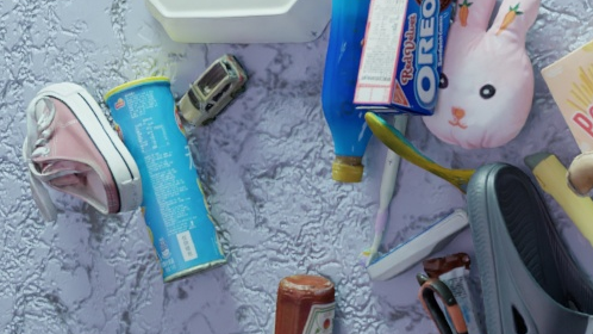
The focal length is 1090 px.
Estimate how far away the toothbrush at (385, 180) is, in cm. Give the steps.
Edges: (396, 114), (375, 259)
Physical size parallel to the image plane ~ 14.3 cm
Apparent size = sqrt((396 - 375)**2 + (259 - 114)**2) = 147 px
Distance from the camera = focal length * physical size / apparent size = 1090 * 14.3 / 147 = 106.0 cm
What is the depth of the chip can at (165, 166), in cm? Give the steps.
Edges: (134, 80), (198, 272)
Physical size parallel to the image plane ~ 21.5 cm
Apparent size = sqrt((198 - 134)**2 + (272 - 80)**2) = 202 px
Distance from the camera = focal length * physical size / apparent size = 1090 * 21.5 / 202 = 116.0 cm
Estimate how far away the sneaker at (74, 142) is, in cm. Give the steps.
Edges: (52, 83), (52, 219)
Physical size parallel to the image plane ~ 14.5 cm
Apparent size = 219 - 83 = 136 px
Distance from the camera = focal length * physical size / apparent size = 1090 * 14.5 / 136 = 116.2 cm
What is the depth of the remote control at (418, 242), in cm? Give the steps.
Edges: (368, 276), (468, 217)
Physical size parallel to the image plane ~ 10.9 cm
Apparent size = sqrt((468 - 368)**2 + (276 - 217)**2) = 116 px
Distance from the camera = focal length * physical size / apparent size = 1090 * 10.9 / 116 = 102.4 cm
